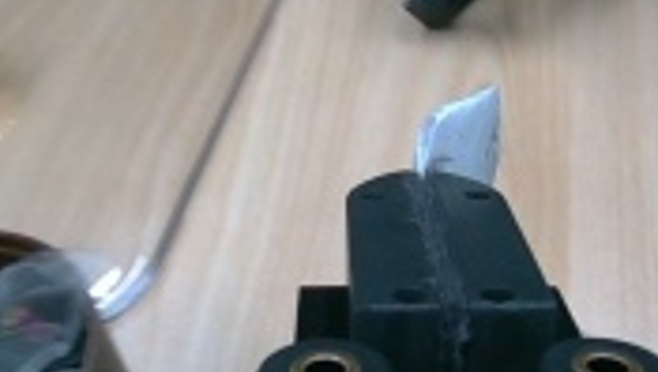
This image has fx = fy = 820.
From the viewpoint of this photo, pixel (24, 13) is 426 millimeters away.
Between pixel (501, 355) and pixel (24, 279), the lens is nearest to pixel (501, 355).
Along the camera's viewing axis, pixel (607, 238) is 301 millimeters out.
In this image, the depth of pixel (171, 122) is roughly 361 millimeters.
